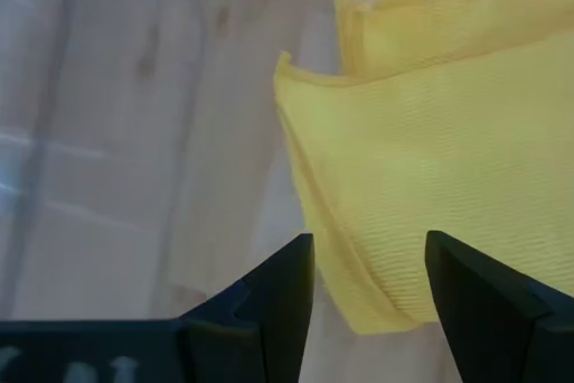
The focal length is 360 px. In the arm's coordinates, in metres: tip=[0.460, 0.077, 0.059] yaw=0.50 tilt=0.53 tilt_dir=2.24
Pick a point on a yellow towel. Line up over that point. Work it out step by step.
Yellow towel: at (511, 147)
Spot straight below the gripper: (369, 248)
Gap right in the image ≈ 0.058 m
Gap up in the image ≈ 0.039 m
Image right, in the arm's axes = (cos(yaw), sin(yaw)) = (cos(0.50), sin(0.50)) = (0.878, 0.479)
Image up, in the arm's axes = (-sin(yaw), cos(yaw)) = (-0.479, 0.878)
Move = gap right × image right + gap up × image up = 0.058 × (0.878, 0.479) + 0.039 × (-0.479, 0.878) = (0.032, 0.062) m
Goal = tip + move = (0.460, 0.077) + (0.032, 0.062) = (0.492, 0.139) m
Length of the move = √(0.032² + 0.062²) = 0.070 m
Lined up to begin with (within 0.02 m)? 0.070 ≥ 0.02, so no
